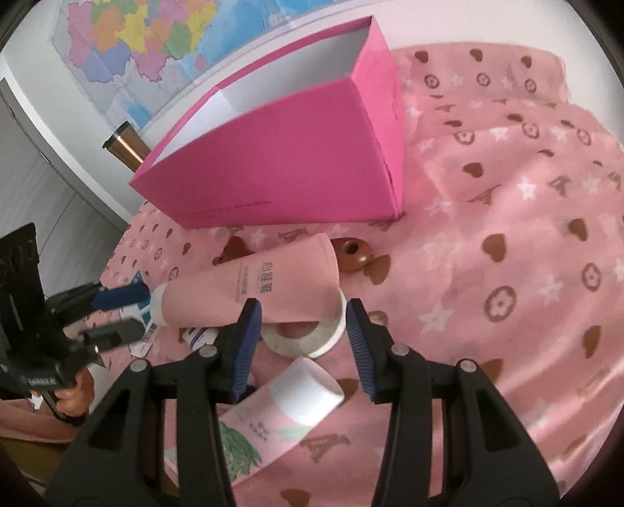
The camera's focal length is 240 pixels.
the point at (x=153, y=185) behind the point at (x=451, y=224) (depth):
3.6 inches.
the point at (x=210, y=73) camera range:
13.8 inches.
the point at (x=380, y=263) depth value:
5.6 inches.
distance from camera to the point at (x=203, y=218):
10.0 inches.
